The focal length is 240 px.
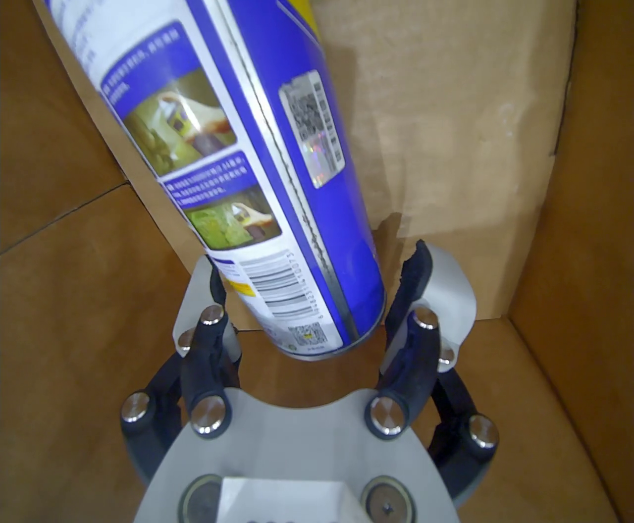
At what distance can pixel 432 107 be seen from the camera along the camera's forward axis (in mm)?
104

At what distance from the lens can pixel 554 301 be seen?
11.7 centimetres
